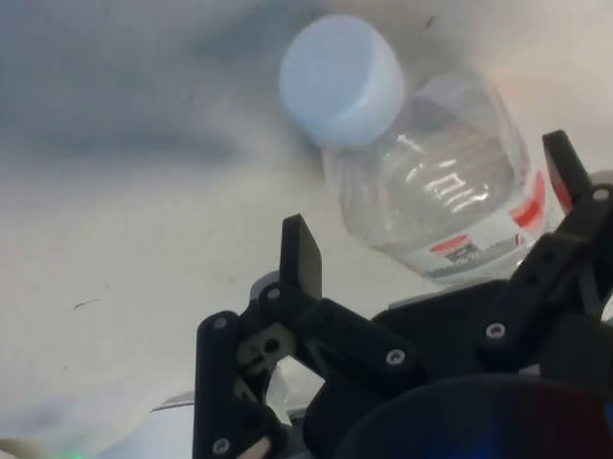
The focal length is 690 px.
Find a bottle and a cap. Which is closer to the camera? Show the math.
Bottle: at (433, 177), depth ≈ 21.3 cm
Cap: at (342, 79), depth ≈ 17.9 cm
Compare the depths: 17.9 < 21.3
Closer to the camera: cap
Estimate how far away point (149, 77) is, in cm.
21.3
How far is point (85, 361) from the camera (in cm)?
48.1
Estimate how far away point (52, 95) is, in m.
0.211
